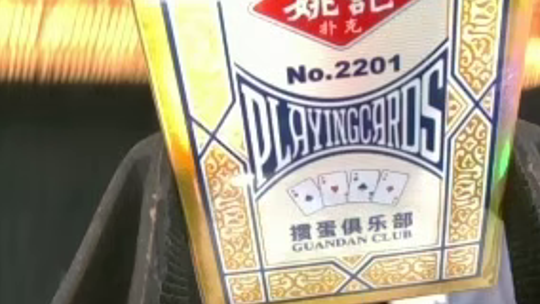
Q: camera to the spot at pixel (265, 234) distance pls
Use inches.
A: 4.2
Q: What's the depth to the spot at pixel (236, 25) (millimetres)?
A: 87
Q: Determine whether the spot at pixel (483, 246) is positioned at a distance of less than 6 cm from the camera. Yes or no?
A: no
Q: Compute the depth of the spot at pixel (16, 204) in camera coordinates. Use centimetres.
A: 26.5
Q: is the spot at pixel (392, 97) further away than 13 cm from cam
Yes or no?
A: no
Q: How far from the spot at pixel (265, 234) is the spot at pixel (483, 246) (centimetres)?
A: 3.9
